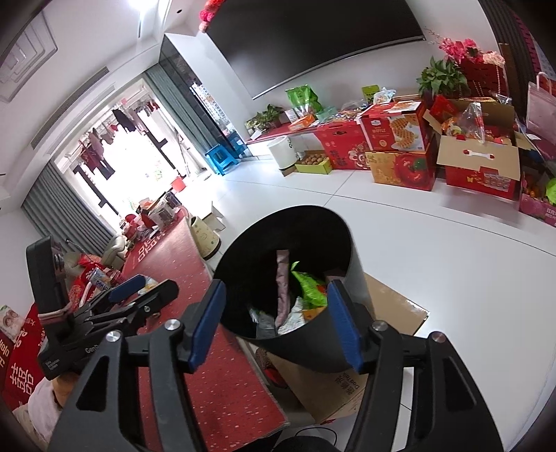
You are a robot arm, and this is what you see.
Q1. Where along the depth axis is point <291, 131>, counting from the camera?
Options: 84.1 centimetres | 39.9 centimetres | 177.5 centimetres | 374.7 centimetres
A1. 177.5 centimetres

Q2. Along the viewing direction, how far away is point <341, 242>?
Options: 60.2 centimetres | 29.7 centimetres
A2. 29.7 centimetres

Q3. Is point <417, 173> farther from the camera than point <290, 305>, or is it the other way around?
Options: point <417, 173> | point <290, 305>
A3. point <417, 173>

